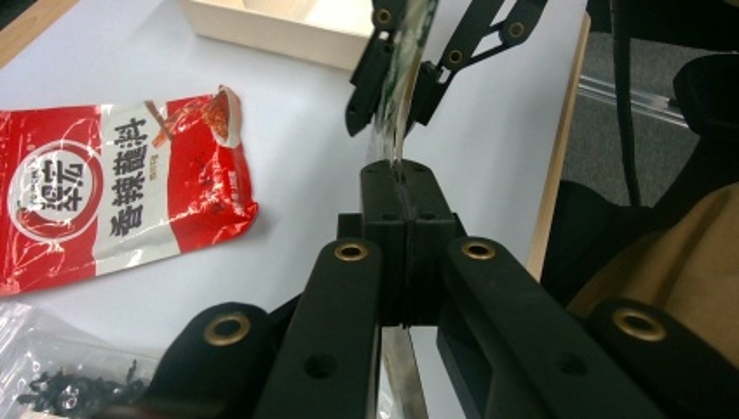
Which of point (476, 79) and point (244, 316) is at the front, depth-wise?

Point (244, 316).

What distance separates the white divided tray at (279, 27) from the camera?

32.3cm.

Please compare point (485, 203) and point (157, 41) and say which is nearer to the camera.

Point (485, 203).

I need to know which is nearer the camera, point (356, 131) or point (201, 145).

Point (356, 131).

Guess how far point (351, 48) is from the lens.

31.9cm.

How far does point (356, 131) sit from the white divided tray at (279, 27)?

21.3cm.

